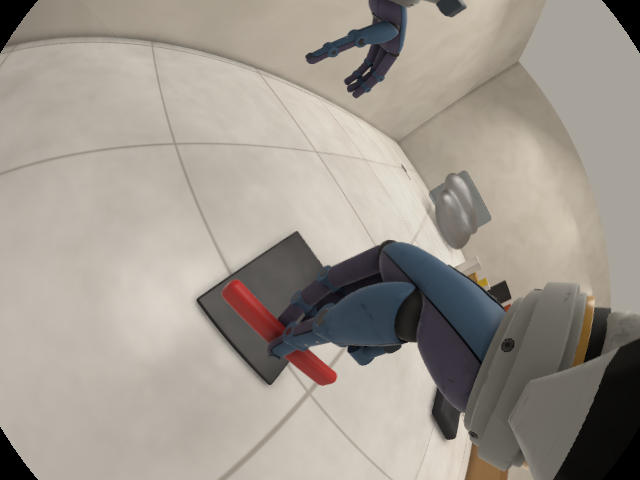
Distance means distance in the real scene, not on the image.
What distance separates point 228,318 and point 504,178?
355.6 centimetres

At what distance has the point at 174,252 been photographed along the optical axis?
0.866ft

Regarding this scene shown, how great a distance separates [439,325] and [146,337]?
286 mm

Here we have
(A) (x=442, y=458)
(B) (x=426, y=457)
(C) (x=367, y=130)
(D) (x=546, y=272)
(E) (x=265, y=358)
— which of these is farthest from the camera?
(D) (x=546, y=272)

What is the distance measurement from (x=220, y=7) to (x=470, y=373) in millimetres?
970

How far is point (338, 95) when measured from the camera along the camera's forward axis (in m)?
1.31

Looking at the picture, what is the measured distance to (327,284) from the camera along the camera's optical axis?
0.17m

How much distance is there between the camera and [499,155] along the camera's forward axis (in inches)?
89.48

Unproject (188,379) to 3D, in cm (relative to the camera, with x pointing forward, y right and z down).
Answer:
(19.9, -15.8, 16.8)

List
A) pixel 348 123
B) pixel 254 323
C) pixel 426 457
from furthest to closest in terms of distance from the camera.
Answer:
pixel 348 123 → pixel 426 457 → pixel 254 323

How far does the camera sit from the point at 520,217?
7.555ft

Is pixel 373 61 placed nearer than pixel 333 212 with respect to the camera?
Yes

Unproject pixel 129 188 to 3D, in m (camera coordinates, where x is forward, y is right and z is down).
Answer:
(0.240, -0.283, -0.076)

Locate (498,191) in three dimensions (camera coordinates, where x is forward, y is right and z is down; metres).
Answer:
(2.420, 2.546, -0.692)

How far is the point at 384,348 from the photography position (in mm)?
116

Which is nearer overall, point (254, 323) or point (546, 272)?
point (254, 323)

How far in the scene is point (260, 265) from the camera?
355 millimetres

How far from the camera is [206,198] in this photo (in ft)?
1.12

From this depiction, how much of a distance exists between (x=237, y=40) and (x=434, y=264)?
999 mm

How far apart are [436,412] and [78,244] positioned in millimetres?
923

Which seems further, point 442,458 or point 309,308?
point 442,458

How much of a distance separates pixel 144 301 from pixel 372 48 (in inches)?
19.50

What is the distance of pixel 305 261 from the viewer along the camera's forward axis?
43.6 centimetres
